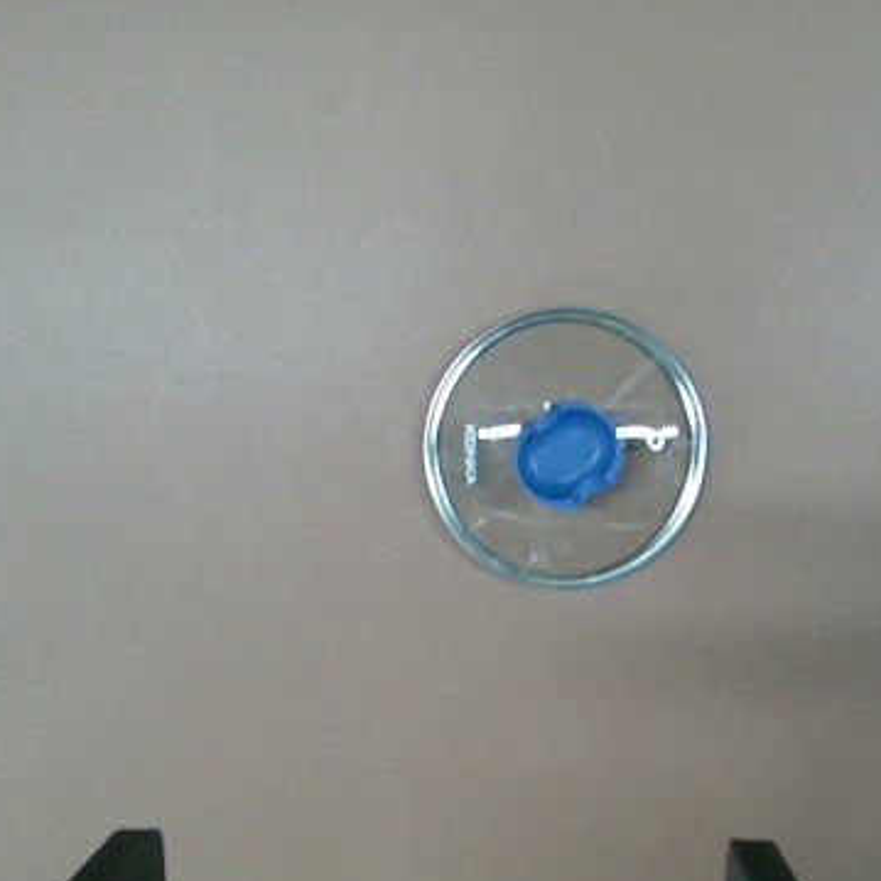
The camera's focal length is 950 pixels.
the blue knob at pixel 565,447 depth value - 54.0 cm
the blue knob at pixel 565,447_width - 6.2 cm
